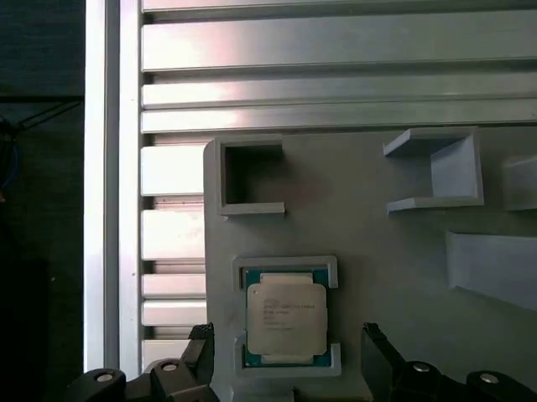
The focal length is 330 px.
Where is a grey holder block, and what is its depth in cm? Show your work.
Pixel: (451, 146)
Edge pixels: (429, 128), (435, 207)
Span in the image = √((435 − 429)² + (207 − 128)²) = 79 px
Physical span ≈ 3.8 cm
Distance = focal length × physical span / span in the image = 330 × 3.8 / 79 = 15.9 cm
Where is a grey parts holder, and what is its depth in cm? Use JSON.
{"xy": [243, 157], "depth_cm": 18.6}
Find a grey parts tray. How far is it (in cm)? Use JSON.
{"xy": [336, 182], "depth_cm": 19.7}
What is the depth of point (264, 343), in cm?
17.8
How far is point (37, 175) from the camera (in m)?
1.081
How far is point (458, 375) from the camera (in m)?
0.189
